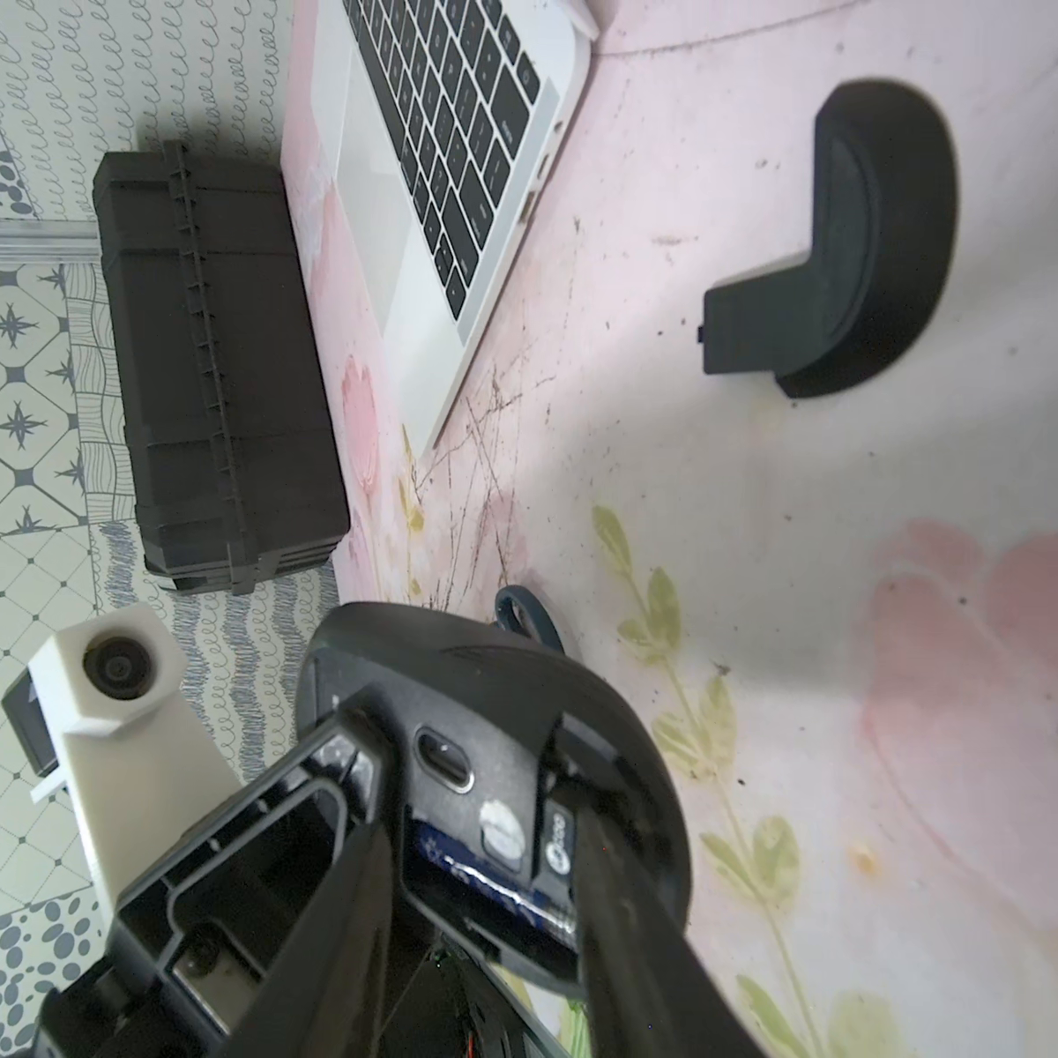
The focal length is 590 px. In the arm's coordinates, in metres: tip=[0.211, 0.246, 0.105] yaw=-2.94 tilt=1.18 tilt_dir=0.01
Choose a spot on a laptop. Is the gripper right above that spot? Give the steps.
Laptop: pixel (444, 82)
Where the gripper would land: (557, 827)
Error right in the picture: about -0.200 m
Error up in the picture: about 0.170 m
Picture right, in the arm's axes = (cos(yaw), sin(yaw)) = (cos(-2.94), sin(-2.94)) = (-0.980, -0.200)
Picture up, in the arm's axes = (-sin(yaw), cos(yaw)) = (0.200, -0.980)
Move = error right * picture right + error up * picture up = -0.200 * (-0.980, -0.200) + 0.170 * (0.200, -0.980) = (0.230, -0.127) m
New position = tip + move = (0.211, 0.246) + (0.230, -0.127) = (0.441, 0.119) m
Length of the move = sqrt(0.230^2 + (-0.127)^2) = 0.263 m
Lined up (within 0.02 m)? 0.263 >= 0.02, so no
